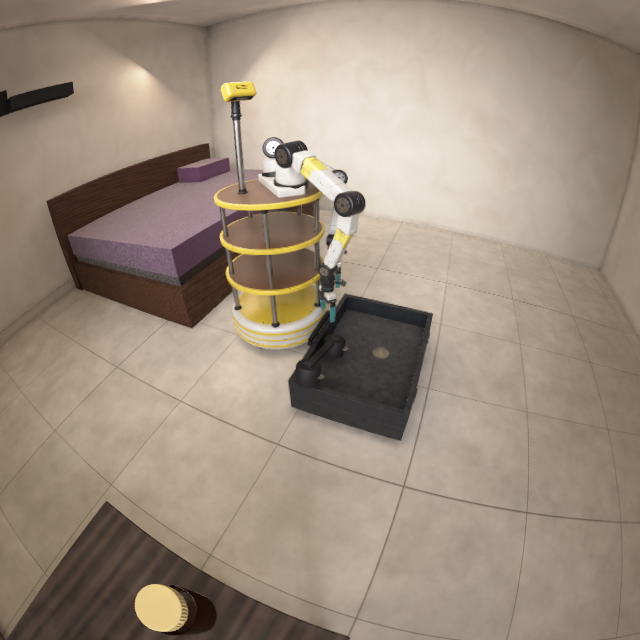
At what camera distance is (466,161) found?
295.4 cm

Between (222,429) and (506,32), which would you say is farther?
(506,32)

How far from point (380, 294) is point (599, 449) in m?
1.85

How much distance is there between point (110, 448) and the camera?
131.9 centimetres

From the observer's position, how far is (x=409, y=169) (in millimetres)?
3271

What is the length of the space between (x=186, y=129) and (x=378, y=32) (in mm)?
2597

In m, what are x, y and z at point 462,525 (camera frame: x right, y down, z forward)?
(0.584, 0.843, 1.050)

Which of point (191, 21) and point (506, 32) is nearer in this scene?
point (506, 32)

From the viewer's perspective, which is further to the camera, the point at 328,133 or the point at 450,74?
the point at 328,133

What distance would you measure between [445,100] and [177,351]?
341.0 centimetres

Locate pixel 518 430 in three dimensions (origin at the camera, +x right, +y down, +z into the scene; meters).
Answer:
(1.031, 0.574, 1.392)

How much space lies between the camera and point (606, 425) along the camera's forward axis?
1.31m

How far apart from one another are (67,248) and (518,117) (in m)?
4.60

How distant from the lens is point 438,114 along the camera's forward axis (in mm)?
2774

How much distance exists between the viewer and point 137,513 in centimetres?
107.3

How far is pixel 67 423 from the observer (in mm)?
1401

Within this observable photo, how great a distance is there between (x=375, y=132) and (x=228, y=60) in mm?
2211

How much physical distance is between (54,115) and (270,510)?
3.48 meters

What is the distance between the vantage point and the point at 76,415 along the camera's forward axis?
145.4cm

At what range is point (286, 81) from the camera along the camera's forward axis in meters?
3.12

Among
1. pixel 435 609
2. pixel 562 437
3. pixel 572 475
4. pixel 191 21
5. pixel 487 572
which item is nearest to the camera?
pixel 435 609

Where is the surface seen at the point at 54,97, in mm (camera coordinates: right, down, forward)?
(-2198, -1842, 1563)

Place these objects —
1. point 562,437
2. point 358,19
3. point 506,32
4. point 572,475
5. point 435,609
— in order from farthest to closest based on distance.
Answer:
point 358,19
point 506,32
point 562,437
point 572,475
point 435,609
